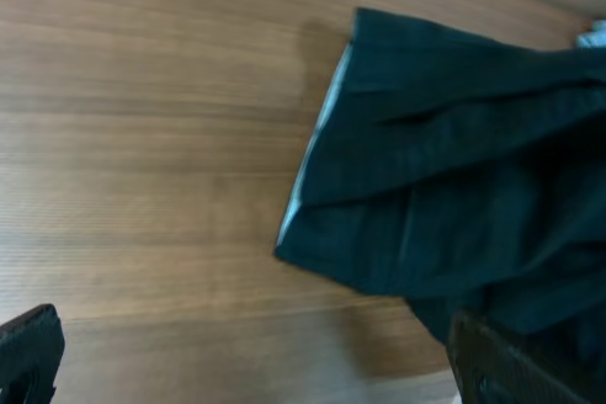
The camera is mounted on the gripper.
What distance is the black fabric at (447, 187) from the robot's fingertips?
about 263 millimetres
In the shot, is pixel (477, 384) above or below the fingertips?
below
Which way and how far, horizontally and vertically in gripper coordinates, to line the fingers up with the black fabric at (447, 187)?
148 millimetres right; 67 millimetres down
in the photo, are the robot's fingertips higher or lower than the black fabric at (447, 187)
lower
